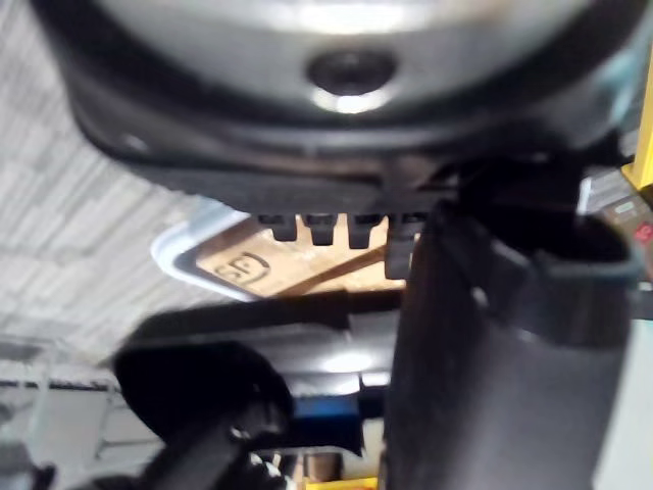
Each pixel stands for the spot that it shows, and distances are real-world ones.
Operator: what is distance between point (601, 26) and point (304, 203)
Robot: My estimate is 0.060 m.
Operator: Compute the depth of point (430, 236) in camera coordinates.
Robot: Estimated at 0.067 m.
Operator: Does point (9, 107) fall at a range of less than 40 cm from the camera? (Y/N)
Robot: N
